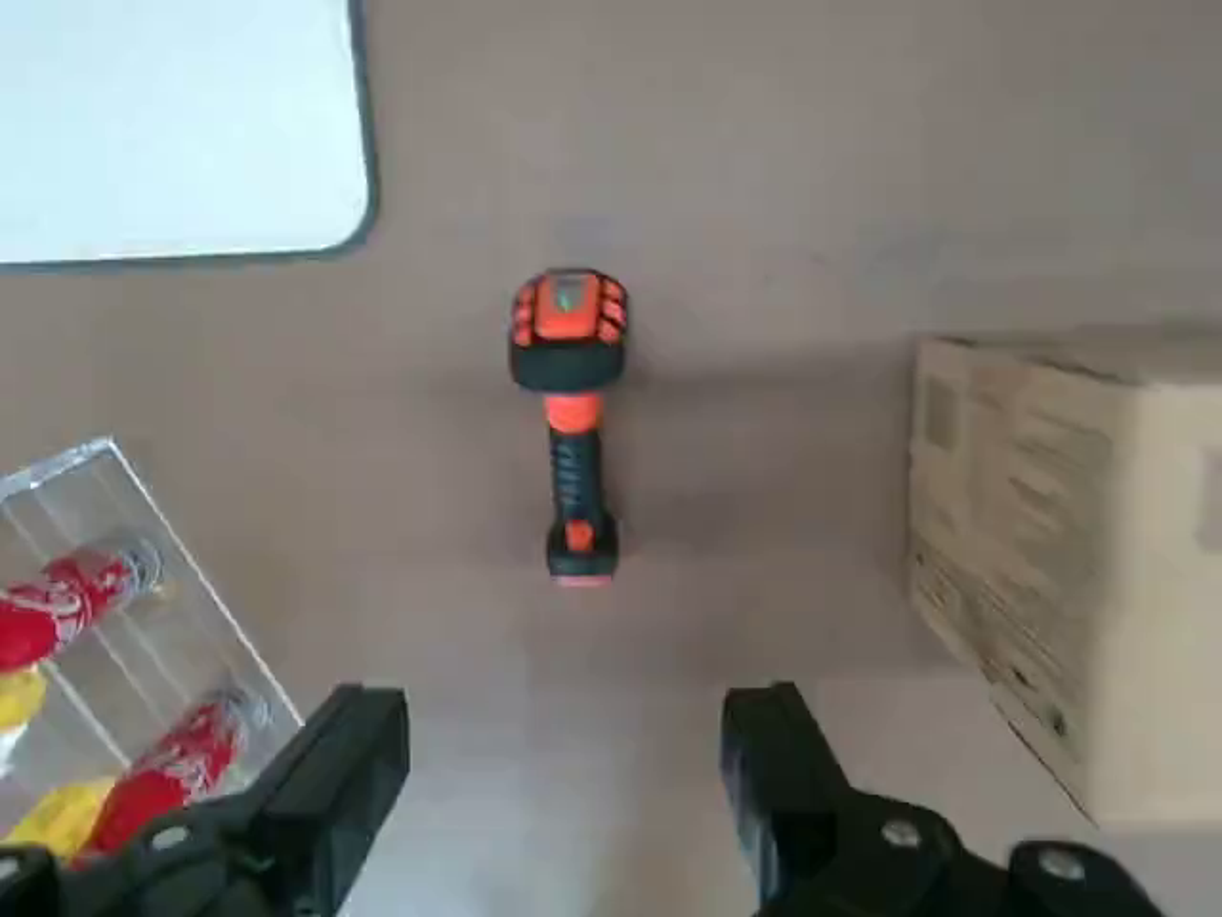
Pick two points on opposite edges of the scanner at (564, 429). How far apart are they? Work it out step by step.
True size ≈ 19.9 cm
Edge pixels: (558, 582), (572, 269)
Size in the image = √((572 − 558)² + (582 − 269)²) = 313 px
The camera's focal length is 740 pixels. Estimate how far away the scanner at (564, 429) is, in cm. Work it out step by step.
Depth = focal length × true size / size in the image = 740 × 19.9 / 313 = 47.0 cm
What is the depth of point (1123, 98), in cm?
46.8
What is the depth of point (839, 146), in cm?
47.5
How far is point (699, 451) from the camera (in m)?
0.53
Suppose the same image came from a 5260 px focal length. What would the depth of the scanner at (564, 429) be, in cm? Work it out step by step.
Depth = focal length × true size / size in the image = 5260 × 19.9 / 313 = 334.4 cm
